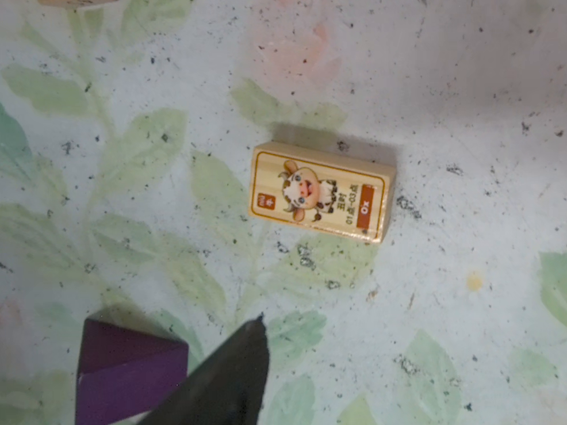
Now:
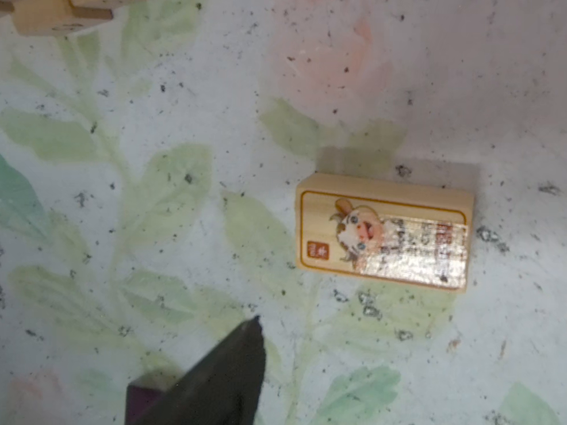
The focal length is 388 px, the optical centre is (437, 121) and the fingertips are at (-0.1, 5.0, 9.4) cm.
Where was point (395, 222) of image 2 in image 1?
[330, 182]
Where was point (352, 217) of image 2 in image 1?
[296, 176]
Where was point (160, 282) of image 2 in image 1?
[128, 226]
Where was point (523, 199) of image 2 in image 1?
[434, 176]
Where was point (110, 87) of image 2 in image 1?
[107, 55]
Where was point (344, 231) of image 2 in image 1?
[288, 187]
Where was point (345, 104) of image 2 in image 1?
[301, 88]
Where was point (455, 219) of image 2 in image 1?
[377, 183]
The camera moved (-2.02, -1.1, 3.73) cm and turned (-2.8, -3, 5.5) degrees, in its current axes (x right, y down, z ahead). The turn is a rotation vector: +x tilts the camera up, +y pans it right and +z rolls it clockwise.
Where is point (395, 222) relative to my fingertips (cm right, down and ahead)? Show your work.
In image 1: (330, 182)
Lens distortion: small
With the camera's turn undone = (330, 182) rotated by (2.8, 3, -5.5) degrees = (357, 171)
Disparity in y = 171 - 222 = -51 px
Pixels from centre = 171 - 121 = 50 px
Depth = (focal length · move down - pixels from centre · move ahead) / disparity = (388 · (-1.1) - 50 · 3.73) / (-51) = (-426.8 - 186.5) / (-51) = -613.3 / (-51) = 12.0 cm
Right of the camera ≈ -1.3 cm
Down from the camera ≈ 2.9 cm
From the fingertips = (right, down, depth) - fingertips = (-1.3, 2.9, 12.0) - (-0.1, 5.0, 9.4) = (-1.2, -2.1, 2.6) cm
Is that point where the fingertips would close? no
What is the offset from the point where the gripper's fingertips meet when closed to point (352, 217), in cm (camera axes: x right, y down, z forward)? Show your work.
In image 1: (296, 176)
Lens distortion: small
With the camera's turn undone = (296, 176) rotated by (2.8, 3, -5.5) degrees = (324, 168)
Disparity in y = 168 - 217 = -49 px
Pixels from centre = 168 - 121 = 47 px
Depth = (focal length · move down - pixels from centre · move ahead) / disparity = (388 · (-1.1) - 47 · 3.73) / (-49) = (-426.8 - 175.31) / (-49) = -602.11 / (-49) = 12.3 cm
Right of the camera ≈ -2.7 cm
Down from the camera ≈ 2.8 cm
From the fingertips = (right, down, depth) - fingertips = (-2.7, 2.8, 12.3) - (-0.1, 5.0, 9.4) = (-2.6, -2.2, 2.9) cm
Is that point where the fingertips would close? no
